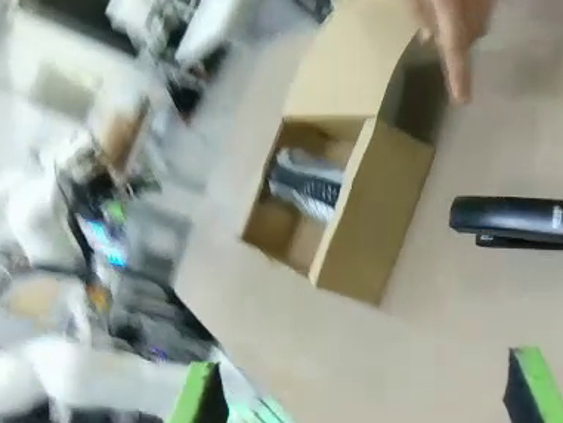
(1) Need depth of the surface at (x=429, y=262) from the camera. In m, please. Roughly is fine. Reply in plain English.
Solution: The surface at (x=429, y=262) sits about 0.51 metres away.
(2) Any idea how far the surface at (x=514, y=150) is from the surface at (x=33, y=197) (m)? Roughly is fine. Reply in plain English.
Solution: Around 0.89 metres, point to point.
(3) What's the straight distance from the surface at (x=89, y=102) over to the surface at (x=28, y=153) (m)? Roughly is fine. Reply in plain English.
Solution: Best guess: 0.87 metres.
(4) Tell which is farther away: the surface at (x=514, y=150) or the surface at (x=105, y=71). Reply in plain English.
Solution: The surface at (x=105, y=71), it's more distant.
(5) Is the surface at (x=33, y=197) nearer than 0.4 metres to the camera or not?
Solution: No.
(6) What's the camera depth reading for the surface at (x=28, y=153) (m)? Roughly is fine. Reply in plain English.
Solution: I'd say 5.45 metres.
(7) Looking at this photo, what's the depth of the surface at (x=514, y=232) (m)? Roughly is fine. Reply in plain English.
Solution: I'd say 0.38 metres.
